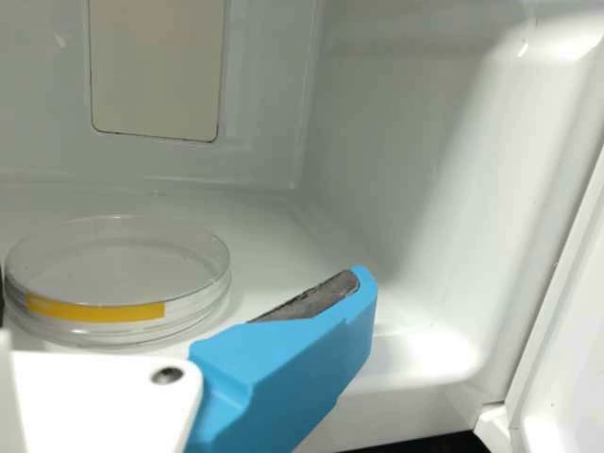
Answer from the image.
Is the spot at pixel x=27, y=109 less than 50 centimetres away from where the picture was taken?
yes
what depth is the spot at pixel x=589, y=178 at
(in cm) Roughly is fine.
Around 15 centimetres.
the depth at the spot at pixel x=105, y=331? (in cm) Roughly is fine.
Close to 16 centimetres.
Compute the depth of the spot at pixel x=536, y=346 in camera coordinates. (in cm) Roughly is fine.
About 17 centimetres from the camera.
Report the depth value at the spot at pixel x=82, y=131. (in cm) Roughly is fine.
36 centimetres, roughly.
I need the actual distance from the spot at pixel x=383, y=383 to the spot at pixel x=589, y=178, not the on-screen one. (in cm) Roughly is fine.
Best guess: 11 centimetres.
